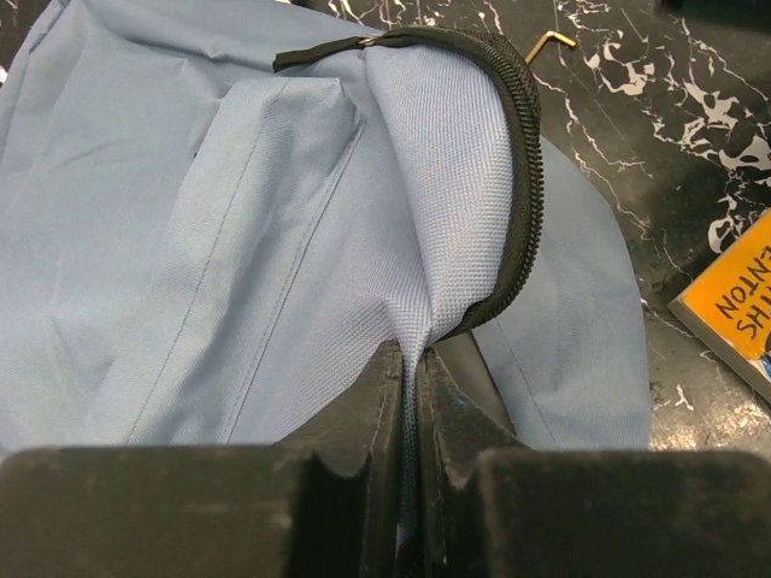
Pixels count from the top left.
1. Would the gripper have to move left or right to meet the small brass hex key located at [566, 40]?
right
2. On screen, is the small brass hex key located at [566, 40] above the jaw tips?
yes
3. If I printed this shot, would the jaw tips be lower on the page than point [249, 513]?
no
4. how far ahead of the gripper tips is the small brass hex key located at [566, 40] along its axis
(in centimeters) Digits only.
26.0
